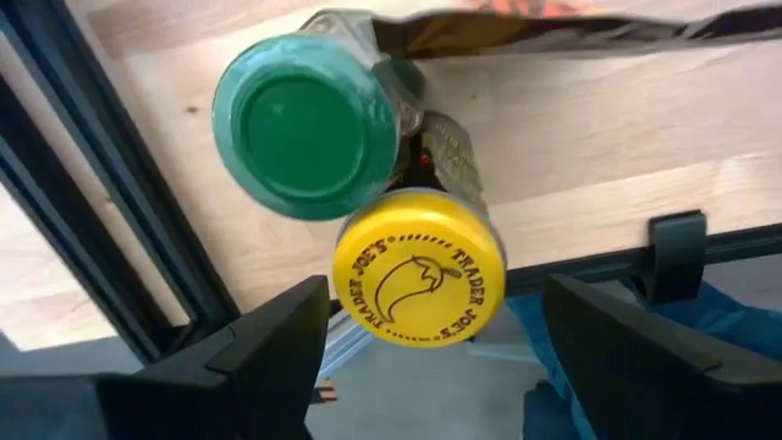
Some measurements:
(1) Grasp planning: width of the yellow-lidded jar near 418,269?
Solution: 4.6 centimeters
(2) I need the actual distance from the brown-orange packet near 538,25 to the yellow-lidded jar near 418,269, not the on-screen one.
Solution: 13.2 centimeters
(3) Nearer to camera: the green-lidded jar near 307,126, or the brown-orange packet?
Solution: The green-lidded jar
